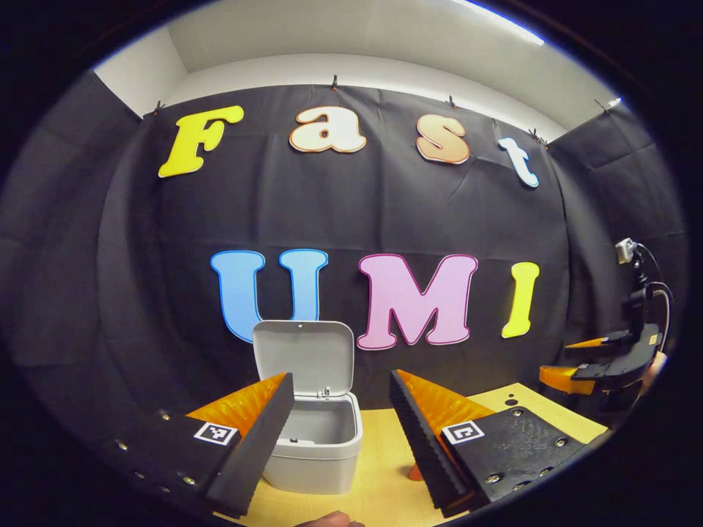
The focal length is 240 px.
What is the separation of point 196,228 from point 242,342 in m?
0.414

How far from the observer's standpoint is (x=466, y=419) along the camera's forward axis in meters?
0.073

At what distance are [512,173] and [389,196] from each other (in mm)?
544

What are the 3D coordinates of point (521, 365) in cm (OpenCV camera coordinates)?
(70.6, 46.2, 68.3)

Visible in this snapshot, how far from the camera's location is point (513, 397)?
0.622 meters

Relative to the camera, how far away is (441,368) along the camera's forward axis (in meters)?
0.666

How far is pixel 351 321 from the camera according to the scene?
2.098 feet

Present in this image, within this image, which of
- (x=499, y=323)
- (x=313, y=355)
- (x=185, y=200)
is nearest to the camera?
(x=313, y=355)

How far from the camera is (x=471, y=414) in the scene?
0.248 ft

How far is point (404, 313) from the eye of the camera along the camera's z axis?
64.5 centimetres

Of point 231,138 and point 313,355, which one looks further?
point 231,138

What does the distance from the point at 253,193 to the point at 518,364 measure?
3.888 feet

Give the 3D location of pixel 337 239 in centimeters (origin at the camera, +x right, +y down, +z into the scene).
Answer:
(-3.7, -7.5, 64.1)

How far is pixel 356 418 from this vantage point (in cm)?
34.3

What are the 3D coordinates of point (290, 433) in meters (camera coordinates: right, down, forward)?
(-0.140, 0.460, 0.404)

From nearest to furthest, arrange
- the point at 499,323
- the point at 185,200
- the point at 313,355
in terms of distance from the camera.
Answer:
the point at 313,355 → the point at 185,200 → the point at 499,323

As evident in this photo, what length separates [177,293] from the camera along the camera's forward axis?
579mm

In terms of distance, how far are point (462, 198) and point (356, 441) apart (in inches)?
30.21

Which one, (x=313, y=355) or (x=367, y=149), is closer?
(x=313, y=355)

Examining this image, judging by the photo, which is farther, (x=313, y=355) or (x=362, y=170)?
(x=362, y=170)

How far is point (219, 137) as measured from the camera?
58.7 cm

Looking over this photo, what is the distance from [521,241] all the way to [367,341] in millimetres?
664

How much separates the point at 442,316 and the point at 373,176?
518mm
